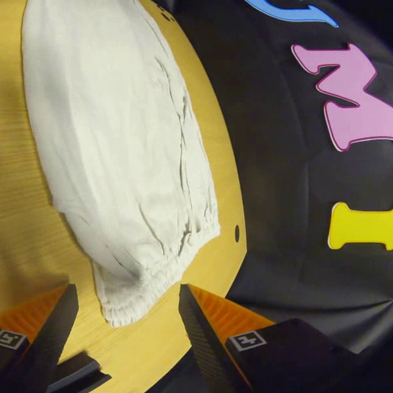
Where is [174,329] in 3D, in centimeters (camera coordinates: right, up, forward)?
(-1.5, -22.4, 26.0)

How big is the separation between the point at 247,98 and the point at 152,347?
789 mm

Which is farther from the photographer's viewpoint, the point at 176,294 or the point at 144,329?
the point at 176,294

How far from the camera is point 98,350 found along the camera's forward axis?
13.4 cm

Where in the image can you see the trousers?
(115,133)

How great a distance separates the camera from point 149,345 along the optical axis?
0.675 feet

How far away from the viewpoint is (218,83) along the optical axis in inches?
25.47

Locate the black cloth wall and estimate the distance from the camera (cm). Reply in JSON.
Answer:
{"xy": [301, 152], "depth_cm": 65.4}

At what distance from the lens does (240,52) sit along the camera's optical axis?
0.566 metres

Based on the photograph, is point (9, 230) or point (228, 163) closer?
point (9, 230)

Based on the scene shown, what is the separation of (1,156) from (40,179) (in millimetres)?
35

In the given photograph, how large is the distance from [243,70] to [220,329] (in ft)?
2.571

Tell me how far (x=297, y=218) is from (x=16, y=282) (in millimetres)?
811

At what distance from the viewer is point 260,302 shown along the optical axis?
0.666 meters

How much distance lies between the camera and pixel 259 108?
2.176 ft

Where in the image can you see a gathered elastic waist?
(162, 277)

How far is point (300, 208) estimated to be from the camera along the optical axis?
71.5 cm

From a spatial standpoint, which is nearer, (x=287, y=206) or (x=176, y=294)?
(x=176, y=294)

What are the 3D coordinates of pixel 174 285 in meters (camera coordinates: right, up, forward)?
(-0.022, -0.136, 0.262)
